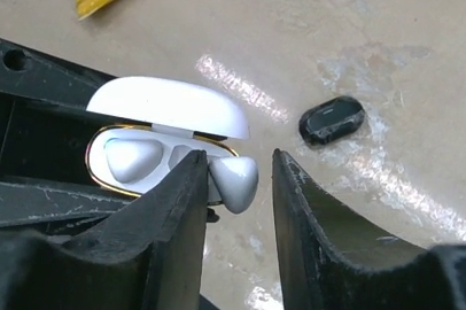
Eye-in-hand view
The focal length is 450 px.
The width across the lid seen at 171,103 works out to 1.4 centimeters.
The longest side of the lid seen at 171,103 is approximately 4.8 centimeters.
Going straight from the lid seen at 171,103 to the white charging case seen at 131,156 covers 2.3 centimeters.
